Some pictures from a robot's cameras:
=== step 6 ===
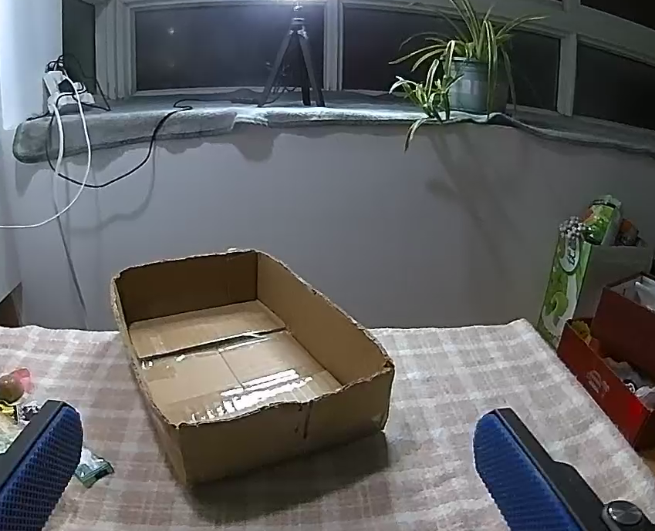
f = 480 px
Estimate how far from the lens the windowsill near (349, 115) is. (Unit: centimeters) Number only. 77.9
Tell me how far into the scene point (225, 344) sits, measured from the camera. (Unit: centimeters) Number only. 44.4
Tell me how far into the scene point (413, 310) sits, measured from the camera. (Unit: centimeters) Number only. 92.8
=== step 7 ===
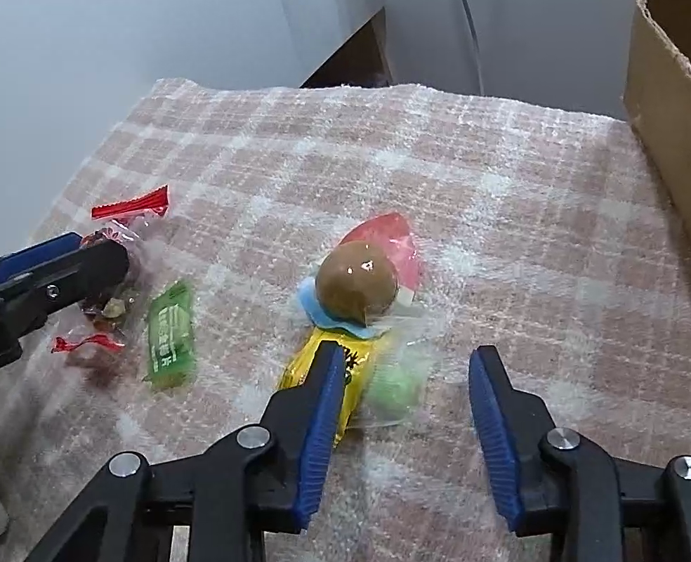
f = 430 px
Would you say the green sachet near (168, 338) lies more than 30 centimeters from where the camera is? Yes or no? no
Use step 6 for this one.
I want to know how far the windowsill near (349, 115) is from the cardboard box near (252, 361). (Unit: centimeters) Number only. 50.5
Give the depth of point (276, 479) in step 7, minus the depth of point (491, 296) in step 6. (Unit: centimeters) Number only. -86.9
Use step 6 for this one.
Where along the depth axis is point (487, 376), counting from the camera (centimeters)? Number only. 42.0
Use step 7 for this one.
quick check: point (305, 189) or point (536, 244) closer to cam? point (536, 244)
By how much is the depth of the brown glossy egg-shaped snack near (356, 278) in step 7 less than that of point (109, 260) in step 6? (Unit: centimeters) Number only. 68.9
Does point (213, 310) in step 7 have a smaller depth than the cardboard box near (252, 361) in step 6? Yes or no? yes
